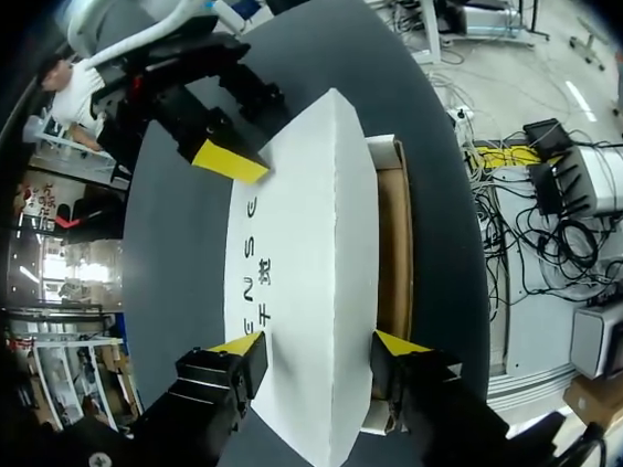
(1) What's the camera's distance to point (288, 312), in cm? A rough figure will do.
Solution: Approx. 12 cm
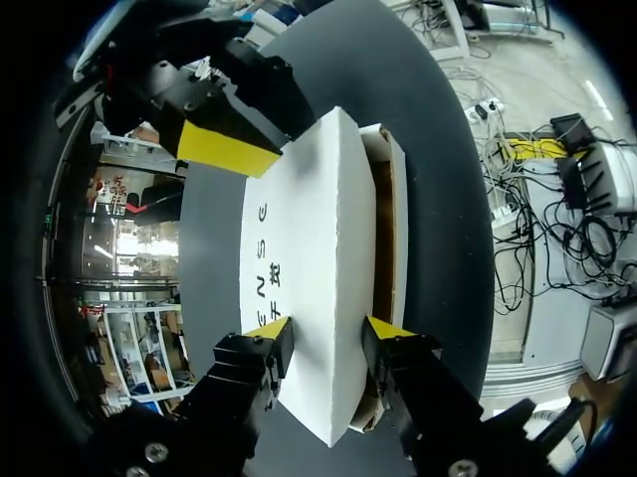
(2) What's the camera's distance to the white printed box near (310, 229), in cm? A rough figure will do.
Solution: Approx. 11 cm
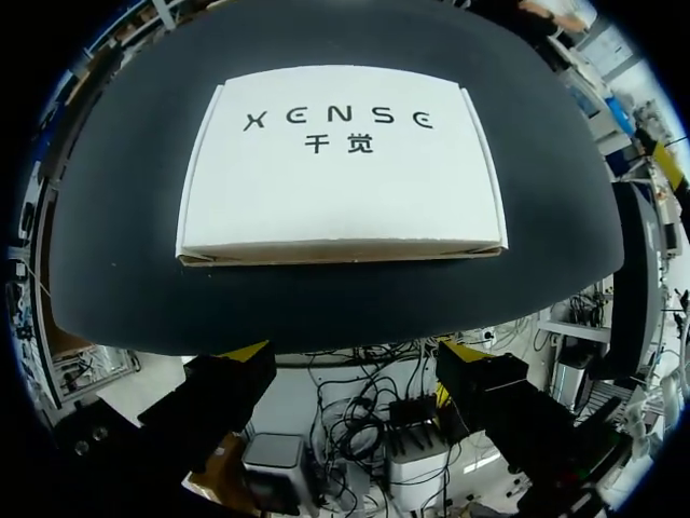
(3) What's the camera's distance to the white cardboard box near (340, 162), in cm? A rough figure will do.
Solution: Approx. 11 cm
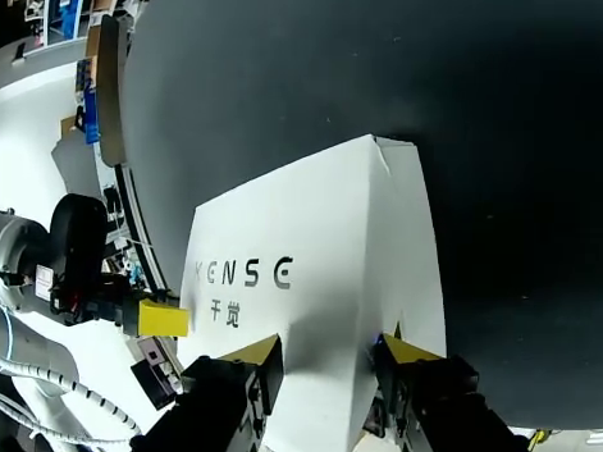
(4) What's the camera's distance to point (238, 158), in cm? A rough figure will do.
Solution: Approx. 24 cm
